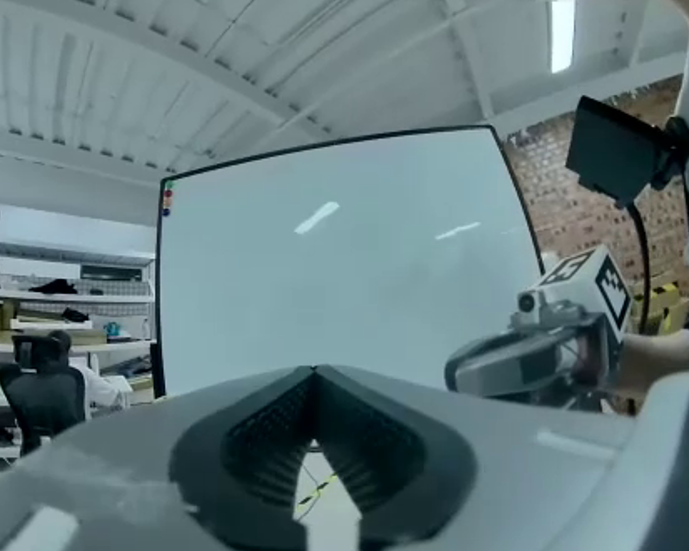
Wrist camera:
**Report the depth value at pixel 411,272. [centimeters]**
64.2

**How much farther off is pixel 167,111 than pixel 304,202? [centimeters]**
71.0

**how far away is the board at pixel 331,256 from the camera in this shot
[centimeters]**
64.7

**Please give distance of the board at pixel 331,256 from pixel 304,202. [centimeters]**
16.6

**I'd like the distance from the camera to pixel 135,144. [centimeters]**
159.0

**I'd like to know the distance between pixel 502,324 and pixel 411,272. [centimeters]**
28.2

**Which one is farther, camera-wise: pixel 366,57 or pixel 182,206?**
pixel 366,57

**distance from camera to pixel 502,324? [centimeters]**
62.6

